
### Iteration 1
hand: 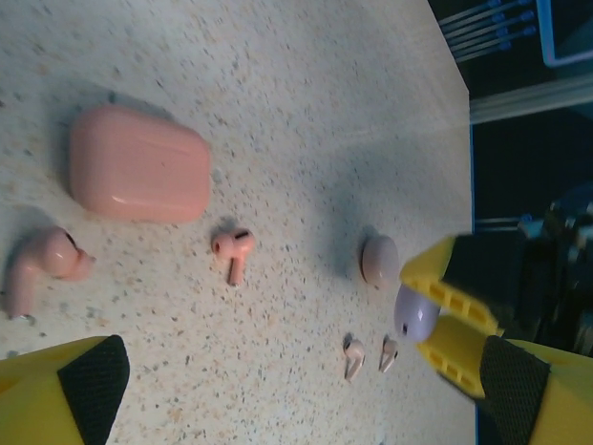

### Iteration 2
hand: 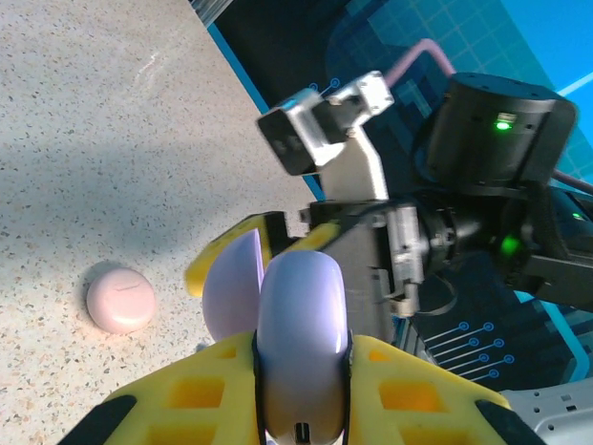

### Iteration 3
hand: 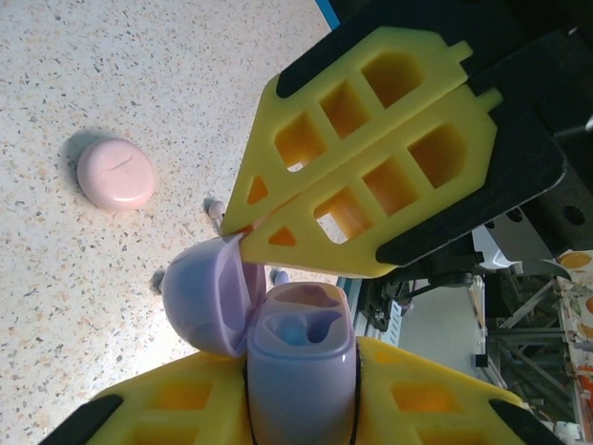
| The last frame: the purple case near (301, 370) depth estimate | 60 mm |
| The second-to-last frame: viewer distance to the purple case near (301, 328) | 75 mm |
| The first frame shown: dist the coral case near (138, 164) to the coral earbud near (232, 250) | 69 mm |
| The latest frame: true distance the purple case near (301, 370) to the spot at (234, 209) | 40 mm |
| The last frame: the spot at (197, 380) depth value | 67 mm |
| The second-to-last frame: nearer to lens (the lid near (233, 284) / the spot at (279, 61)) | The lid near (233, 284) |
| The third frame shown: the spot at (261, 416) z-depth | 63 mm |
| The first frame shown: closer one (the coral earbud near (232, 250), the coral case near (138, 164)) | The coral case |
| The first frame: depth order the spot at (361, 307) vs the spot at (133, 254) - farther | The spot at (361, 307) |
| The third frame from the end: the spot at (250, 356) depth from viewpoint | 214 mm |
